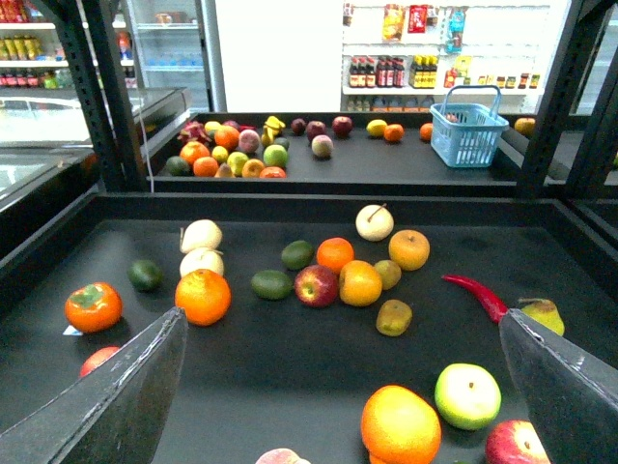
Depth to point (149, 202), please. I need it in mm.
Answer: Looks like 1021 mm.
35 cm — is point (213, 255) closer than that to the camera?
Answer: No.
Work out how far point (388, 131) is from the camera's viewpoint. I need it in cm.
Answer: Roughly 176.8 cm.
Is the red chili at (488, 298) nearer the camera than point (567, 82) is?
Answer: Yes.
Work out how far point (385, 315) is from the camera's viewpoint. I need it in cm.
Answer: Approximately 67.7 cm.
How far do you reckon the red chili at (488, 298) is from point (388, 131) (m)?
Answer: 1.190 m
